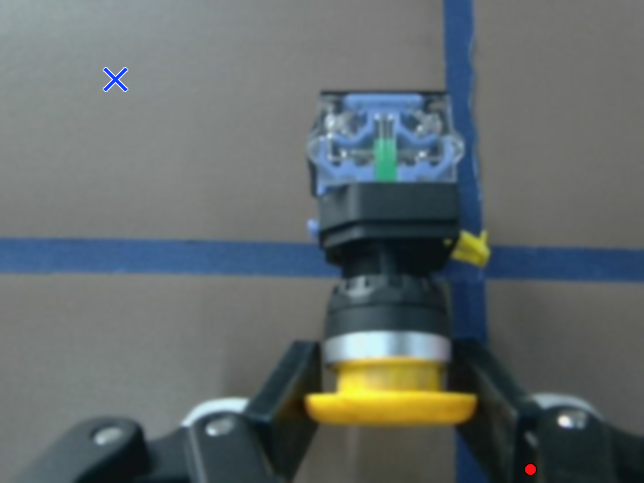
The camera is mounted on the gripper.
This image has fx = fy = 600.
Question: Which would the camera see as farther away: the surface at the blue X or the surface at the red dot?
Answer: surface at the blue X

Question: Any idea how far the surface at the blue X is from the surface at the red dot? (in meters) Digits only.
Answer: 0.150

